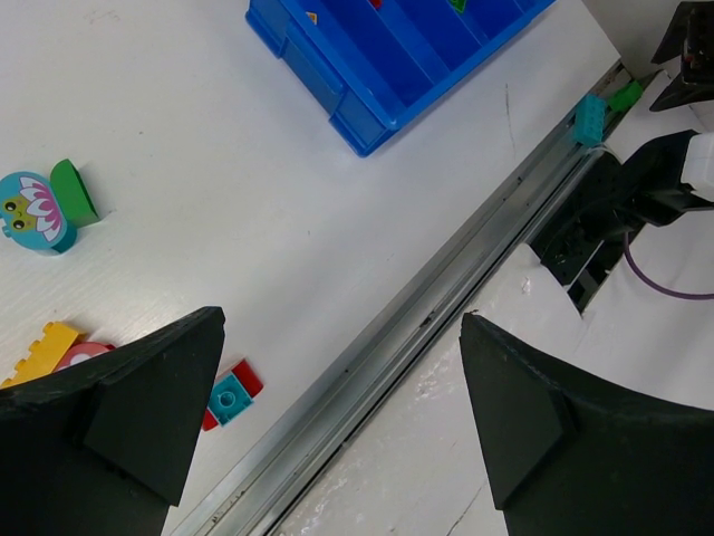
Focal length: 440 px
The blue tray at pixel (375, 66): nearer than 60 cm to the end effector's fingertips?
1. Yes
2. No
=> 1.
